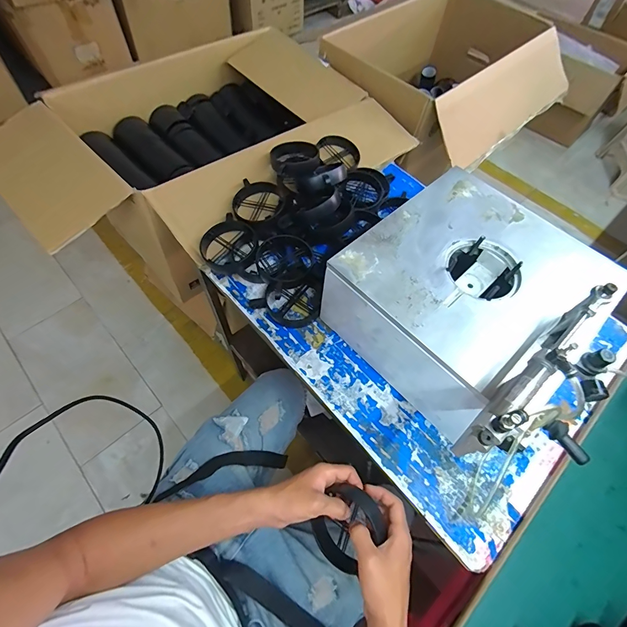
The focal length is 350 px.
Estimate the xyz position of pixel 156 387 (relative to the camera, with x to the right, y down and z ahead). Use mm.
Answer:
(-551, 261, 1224)

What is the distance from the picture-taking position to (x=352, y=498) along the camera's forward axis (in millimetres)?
447

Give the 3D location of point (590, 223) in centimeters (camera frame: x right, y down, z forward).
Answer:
(138.4, -44.8, 174.3)

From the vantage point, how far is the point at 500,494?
482 mm

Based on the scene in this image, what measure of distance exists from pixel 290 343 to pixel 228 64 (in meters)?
0.880

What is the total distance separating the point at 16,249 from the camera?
148.1 centimetres

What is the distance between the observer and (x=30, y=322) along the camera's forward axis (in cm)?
132.3

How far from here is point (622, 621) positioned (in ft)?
1.316

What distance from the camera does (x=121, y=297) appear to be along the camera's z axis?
140.5 cm

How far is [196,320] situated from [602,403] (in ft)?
3.394

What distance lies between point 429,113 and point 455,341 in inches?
26.88

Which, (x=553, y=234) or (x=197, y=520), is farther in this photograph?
(x=553, y=234)

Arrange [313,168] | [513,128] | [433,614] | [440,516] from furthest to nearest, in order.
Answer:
[513,128] > [313,168] > [433,614] > [440,516]

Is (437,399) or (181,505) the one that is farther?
(437,399)

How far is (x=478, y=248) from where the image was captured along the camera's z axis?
511 mm

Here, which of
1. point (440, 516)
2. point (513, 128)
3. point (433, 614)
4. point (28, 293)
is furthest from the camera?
point (28, 293)

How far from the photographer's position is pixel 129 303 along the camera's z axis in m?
1.401

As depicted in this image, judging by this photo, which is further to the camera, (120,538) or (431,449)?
(431,449)

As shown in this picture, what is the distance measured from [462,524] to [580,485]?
0.178m

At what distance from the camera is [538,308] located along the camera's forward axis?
0.445 m

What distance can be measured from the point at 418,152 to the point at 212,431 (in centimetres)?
89.9

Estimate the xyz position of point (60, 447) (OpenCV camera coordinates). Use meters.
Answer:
(-0.815, 0.434, 1.125)

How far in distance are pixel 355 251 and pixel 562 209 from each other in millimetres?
1803
